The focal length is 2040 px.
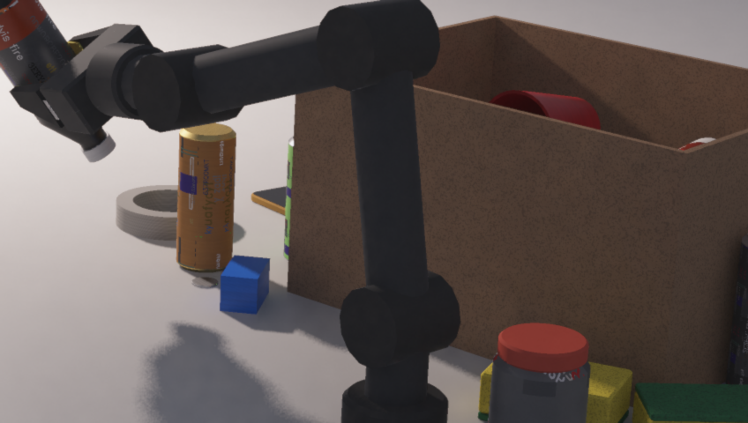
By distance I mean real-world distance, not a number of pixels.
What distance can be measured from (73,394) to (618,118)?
628 millimetres

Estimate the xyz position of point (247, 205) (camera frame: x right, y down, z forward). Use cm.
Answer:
(-13.2, -0.6, 212.2)

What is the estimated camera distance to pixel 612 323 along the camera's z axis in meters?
1.65

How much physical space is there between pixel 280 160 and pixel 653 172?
2.504 ft

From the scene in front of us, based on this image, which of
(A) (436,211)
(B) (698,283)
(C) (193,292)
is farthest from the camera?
(C) (193,292)

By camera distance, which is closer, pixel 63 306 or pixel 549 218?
pixel 549 218

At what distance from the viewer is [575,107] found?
1836 mm

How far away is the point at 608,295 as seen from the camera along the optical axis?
164.9cm

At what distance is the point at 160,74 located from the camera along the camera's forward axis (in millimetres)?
1596

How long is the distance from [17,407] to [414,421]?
1.030 feet

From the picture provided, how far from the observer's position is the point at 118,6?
9.940 feet

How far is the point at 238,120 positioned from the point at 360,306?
951 millimetres

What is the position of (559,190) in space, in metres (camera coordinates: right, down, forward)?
(0.151, -0.017, 1.658)

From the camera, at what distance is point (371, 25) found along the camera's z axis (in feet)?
4.82

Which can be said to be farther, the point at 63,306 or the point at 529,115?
the point at 63,306

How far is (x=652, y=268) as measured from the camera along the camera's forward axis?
1.62 m

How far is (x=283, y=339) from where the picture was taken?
176.0 centimetres
